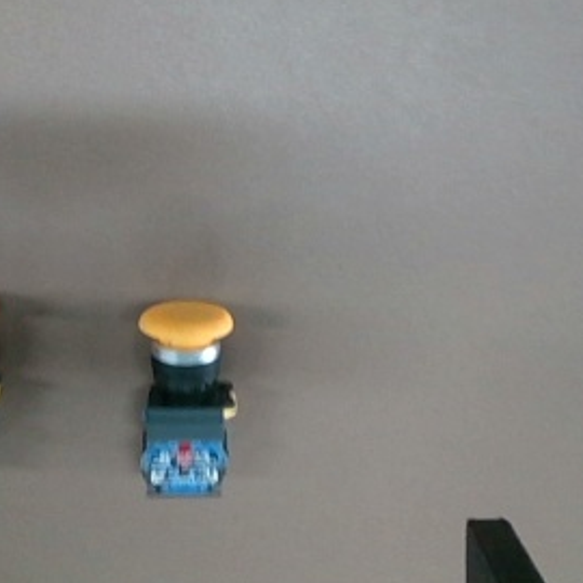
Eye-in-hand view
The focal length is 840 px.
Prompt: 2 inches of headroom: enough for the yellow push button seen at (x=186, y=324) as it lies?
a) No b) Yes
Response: b)

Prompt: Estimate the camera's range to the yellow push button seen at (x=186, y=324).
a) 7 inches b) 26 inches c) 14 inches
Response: c)

